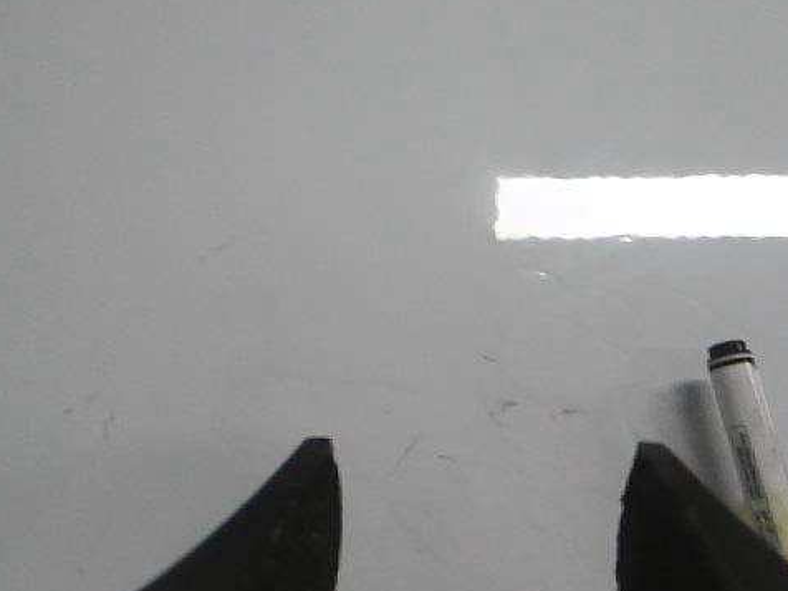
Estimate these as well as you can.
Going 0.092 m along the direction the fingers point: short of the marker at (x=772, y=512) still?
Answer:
Yes.
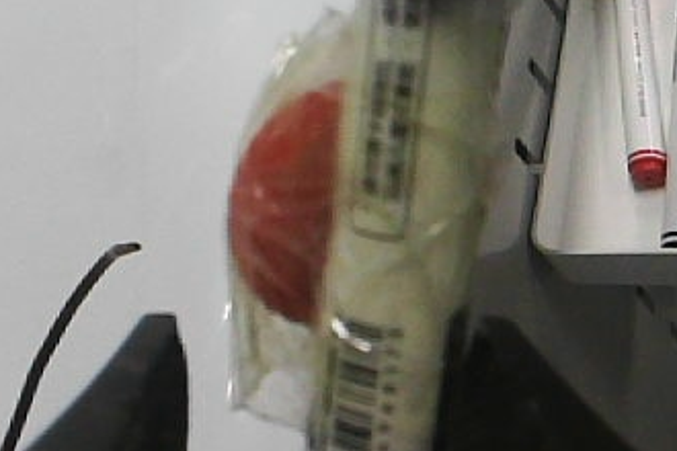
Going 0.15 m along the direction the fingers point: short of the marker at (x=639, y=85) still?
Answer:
Yes.
